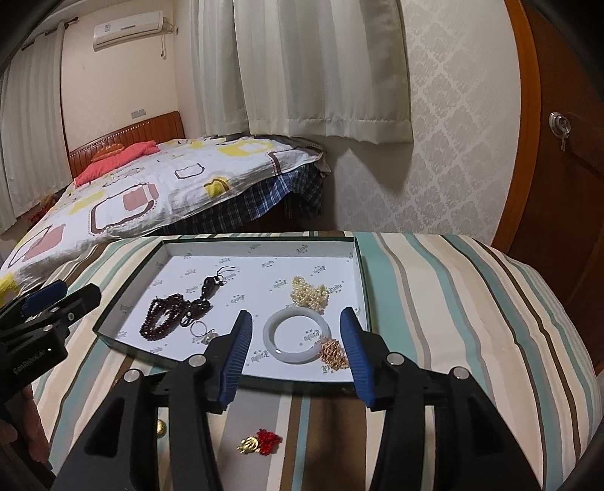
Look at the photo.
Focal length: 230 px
point [220, 403] z-depth:
6 cm.
camera range to point [235, 124]:
112 cm.
point [418, 312] depth from viewpoint:
25 cm.
distance camera to point [159, 160]:
109 cm.
point [201, 389] depth (from camera):
6 cm.
point [484, 334] depth from viewpoint:
20 cm.
direct distance point [484, 334]–point [331, 327]:
20 cm.
